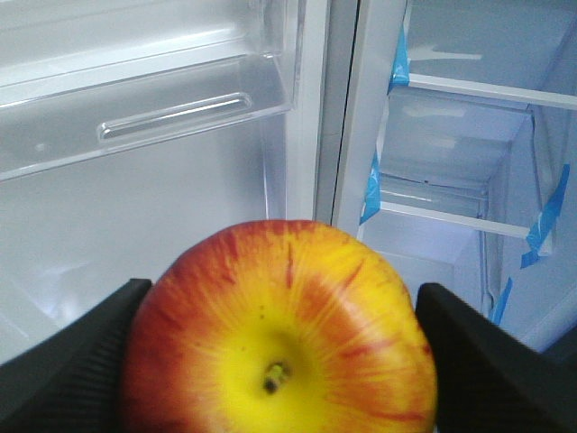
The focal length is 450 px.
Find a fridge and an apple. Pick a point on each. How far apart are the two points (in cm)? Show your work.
Fridge: at (165, 122), depth: about 23.7 cm
Apple: at (279, 328), depth: about 9.0 cm
Gap across the image: about 9.1 cm
Depth gap = 23.7 - 9.0 = 14.7 cm
Distance = sqrt(gap across the image^2 + depth gap^2) = sqrt(9.1^2 + 14.7^2) = 17.3 cm
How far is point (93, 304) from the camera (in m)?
0.455
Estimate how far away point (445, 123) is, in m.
0.987
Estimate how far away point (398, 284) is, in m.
0.101
